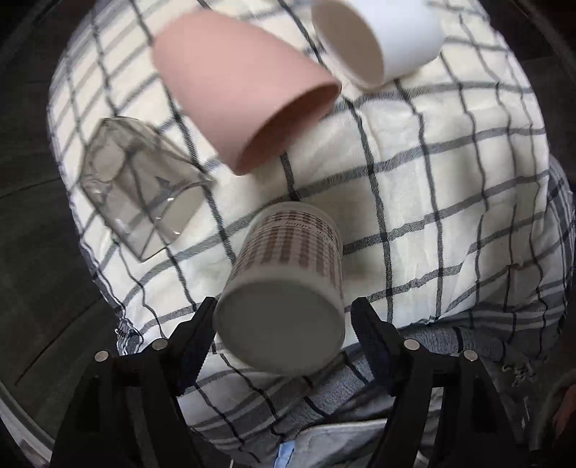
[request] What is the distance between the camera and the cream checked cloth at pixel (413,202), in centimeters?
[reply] 13.5 centimeters
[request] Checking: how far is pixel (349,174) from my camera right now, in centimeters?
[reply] 13.4 centimeters
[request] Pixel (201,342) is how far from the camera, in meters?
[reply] 0.084 meters
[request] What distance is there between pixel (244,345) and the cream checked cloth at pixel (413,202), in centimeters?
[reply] 13.9 centimeters
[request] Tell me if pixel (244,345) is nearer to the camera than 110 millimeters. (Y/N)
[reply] Y
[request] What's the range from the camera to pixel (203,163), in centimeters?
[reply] 14.0 centimeters
